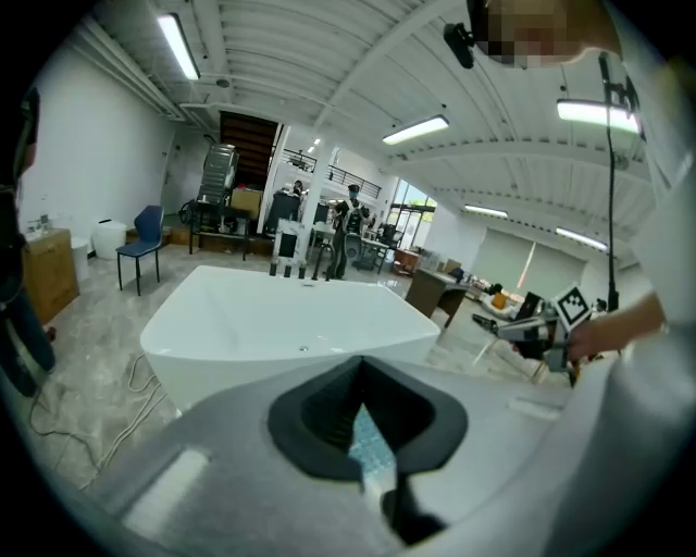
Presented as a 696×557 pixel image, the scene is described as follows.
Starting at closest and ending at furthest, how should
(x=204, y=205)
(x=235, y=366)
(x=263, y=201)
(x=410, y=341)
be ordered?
(x=235, y=366)
(x=410, y=341)
(x=204, y=205)
(x=263, y=201)

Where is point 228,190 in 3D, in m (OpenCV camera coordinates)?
(-1.910, -1.455, 2.099)

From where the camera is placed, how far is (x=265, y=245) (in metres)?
2.558

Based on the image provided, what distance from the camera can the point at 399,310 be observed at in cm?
125.2

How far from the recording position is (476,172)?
2086mm

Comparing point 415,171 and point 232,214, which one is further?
point 415,171

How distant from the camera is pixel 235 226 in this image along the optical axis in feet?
7.500

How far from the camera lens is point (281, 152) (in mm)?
2239

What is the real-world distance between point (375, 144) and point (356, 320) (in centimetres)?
295.3

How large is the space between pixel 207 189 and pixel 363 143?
267.9cm

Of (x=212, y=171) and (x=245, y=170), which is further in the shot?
(x=245, y=170)

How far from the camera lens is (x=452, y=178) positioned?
2.647 m

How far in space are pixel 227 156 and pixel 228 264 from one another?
5.547 feet

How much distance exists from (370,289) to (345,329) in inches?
14.94

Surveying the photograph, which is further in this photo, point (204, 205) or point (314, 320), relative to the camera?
point (204, 205)

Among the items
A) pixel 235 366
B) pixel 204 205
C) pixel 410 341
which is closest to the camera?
pixel 235 366

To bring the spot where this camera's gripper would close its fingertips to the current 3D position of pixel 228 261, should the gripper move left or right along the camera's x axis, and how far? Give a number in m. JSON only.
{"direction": "left", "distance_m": 1.643}

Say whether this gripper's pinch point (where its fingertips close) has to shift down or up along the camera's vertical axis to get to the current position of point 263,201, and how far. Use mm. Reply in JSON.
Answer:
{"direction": "up", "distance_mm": 1384}

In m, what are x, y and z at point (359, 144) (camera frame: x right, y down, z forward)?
(0.196, -2.416, 2.390)

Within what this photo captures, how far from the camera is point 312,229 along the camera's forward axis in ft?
8.933

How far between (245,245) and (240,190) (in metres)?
0.846

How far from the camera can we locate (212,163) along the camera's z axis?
171.8cm

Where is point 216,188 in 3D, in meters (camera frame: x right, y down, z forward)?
(-1.968, -1.396, 1.886)

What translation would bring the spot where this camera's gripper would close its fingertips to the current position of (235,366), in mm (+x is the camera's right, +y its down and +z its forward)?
(-395, 237, 353)

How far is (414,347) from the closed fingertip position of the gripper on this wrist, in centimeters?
95.7

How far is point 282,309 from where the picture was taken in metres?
1.001

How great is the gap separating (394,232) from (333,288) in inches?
124.93
